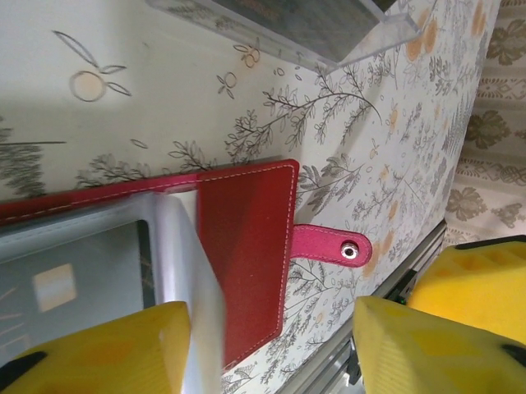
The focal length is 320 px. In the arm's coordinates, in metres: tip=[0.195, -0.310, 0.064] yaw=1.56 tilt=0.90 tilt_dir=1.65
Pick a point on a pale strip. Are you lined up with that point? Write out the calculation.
Pale strip: at (193, 279)
Spot straight below the gripper: (191, 270)
Offset right in the picture ~ 0.000 m
Offset up in the picture ~ -0.004 m
Picture right, in the arm's axes = (cos(yaw), sin(yaw)) = (cos(1.56), sin(1.56)) = (0.011, 1.000)
Picture up, in the arm's axes = (-sin(yaw), cos(yaw)) = (-1.000, 0.011)
Move = offset right * picture right + offset up * picture up = 0.000 * (0.011, 1.000) + (-0.004) * (-1.000, 0.011) = (0.004, 0.000) m
Target = tip + move = (0.195, -0.310) + (0.004, 0.000) = (0.199, -0.310) m
Length of the move = sqrt(0.004**2 + 0.000**2) = 0.004 m
Lined up (within 0.02 m)? 0.004 < 0.02, so yes
